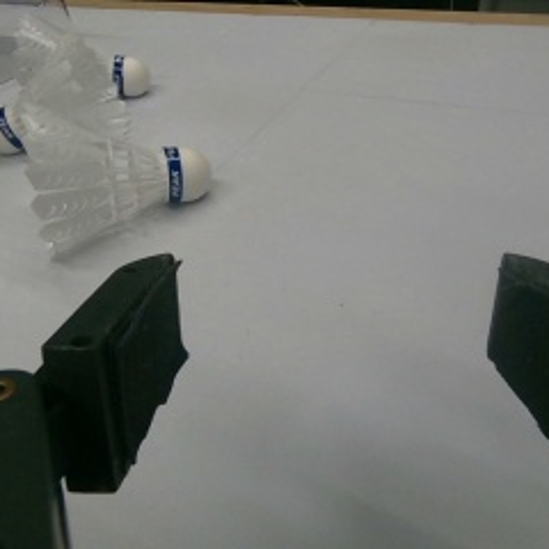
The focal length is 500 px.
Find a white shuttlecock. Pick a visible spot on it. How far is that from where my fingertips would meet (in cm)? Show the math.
Where the fingertips would meet: at (335, 303), depth: about 11.2 cm
White shuttlecock: at (99, 179), depth: about 20.6 cm
Forward = object depth - fingertip depth = 20.6 - 11.2 = 9.4 cm
Right of the fingertips: about -9.1 cm
Down from the fingertips: about -4.6 cm
Total distance = sqrt(forward^2 + right^2 + down^2) = sqrt(9.4^2 + (-9.1)^2 + (-4.6)^2) = 13.9 cm
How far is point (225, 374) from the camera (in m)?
0.17
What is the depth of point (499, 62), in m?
0.34
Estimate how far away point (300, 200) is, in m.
0.24
